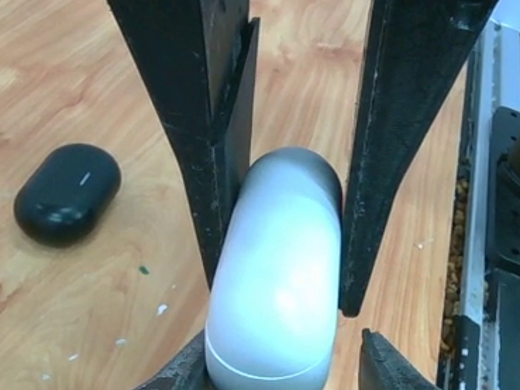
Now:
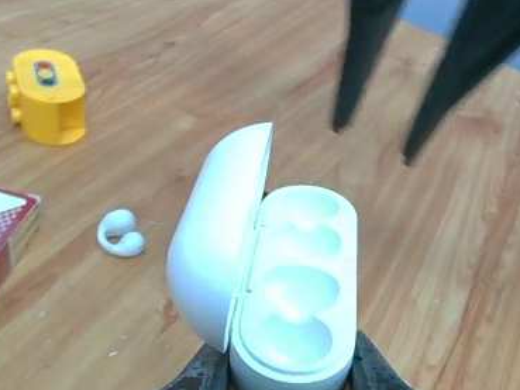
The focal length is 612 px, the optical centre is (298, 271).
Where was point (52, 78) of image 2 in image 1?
out of view
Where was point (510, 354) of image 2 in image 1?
[381, 293]
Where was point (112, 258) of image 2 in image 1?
out of view
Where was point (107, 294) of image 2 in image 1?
out of view
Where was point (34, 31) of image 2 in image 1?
out of view
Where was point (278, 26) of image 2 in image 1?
out of view
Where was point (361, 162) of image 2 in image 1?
hidden
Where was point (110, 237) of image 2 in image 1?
out of view
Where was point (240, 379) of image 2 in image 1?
on the gripper
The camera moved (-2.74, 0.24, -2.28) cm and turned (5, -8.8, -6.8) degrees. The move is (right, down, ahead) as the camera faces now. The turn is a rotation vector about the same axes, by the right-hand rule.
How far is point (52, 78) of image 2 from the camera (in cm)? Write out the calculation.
Same point in image 1: out of view, so can't triangulate
Estimated depth ~ 37.0 cm
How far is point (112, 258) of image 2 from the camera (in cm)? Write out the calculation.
Same point in image 1: out of view, so can't triangulate
Estimated depth ~ 32.2 cm
